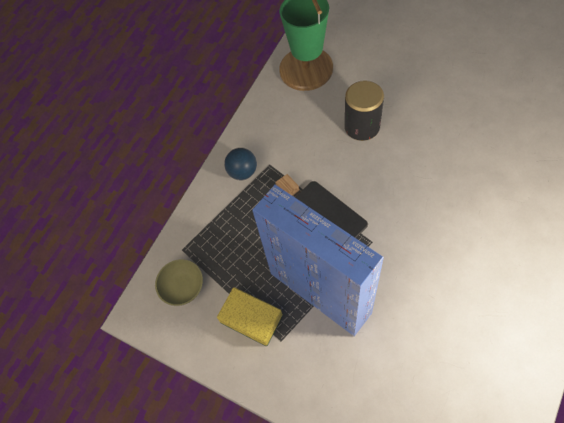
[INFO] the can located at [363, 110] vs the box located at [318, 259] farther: The can.
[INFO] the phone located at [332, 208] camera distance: 44in.
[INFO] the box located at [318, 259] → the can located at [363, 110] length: 16in.
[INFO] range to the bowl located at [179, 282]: 42in.
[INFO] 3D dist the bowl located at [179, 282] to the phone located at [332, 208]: 13in.
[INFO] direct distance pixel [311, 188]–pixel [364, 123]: 6in.
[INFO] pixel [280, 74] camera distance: 50in.
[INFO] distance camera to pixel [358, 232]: 42in.
